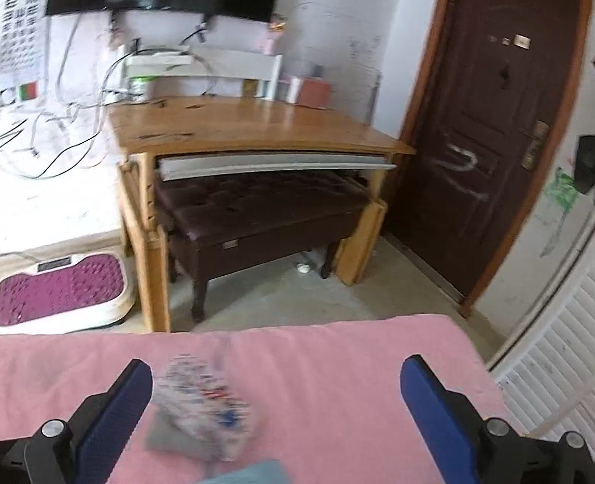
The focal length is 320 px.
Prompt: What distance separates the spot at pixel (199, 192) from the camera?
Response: The depth is 1.06 m.

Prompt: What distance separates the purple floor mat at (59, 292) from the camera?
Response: The depth is 0.96 m.

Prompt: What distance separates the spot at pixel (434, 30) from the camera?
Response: The depth is 1.41 m.

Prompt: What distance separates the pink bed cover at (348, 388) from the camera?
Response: The depth is 0.25 m.

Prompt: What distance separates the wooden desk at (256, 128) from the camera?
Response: The depth is 0.99 m.

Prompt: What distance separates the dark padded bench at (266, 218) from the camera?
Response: The depth is 1.04 m.

